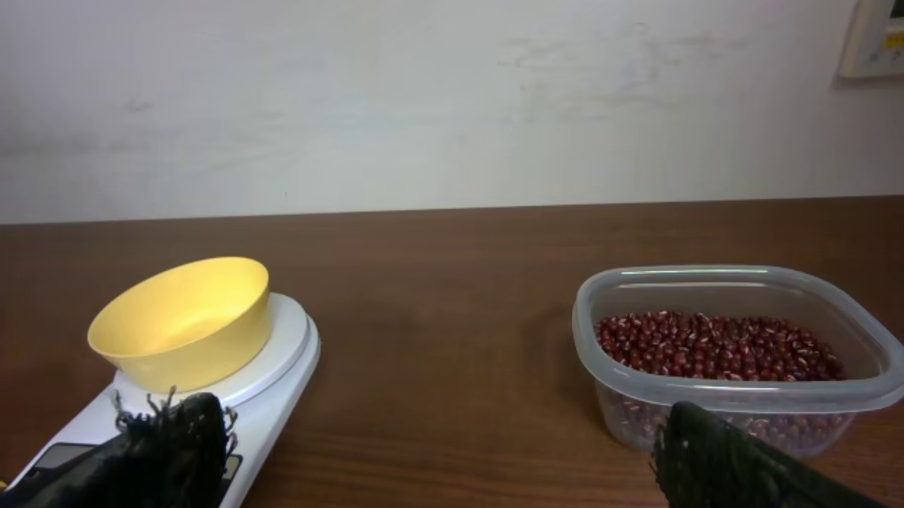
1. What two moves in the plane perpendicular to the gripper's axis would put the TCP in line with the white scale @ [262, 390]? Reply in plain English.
In the gripper's own frame, pointing the fingers straight at the white scale @ [262, 390] calls for a shift of 13.0 centimetres to the left and 14.7 centimetres down.
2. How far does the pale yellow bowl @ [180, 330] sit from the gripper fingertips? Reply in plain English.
Distance from the fingertips to the pale yellow bowl: 34.9 centimetres.
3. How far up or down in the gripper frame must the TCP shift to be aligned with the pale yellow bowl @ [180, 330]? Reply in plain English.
The gripper's vertical error to the pale yellow bowl @ [180, 330], expressed in its own frame, is 13.8 centimetres down.
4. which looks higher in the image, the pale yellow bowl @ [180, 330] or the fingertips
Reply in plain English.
In the image, the pale yellow bowl @ [180, 330] appears higher than the fingertips.
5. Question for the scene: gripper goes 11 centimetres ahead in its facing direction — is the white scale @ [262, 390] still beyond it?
Yes.
